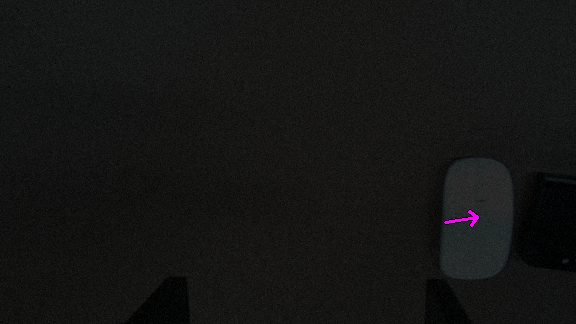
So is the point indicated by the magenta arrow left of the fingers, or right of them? Right.
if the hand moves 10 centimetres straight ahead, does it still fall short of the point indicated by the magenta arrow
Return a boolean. True
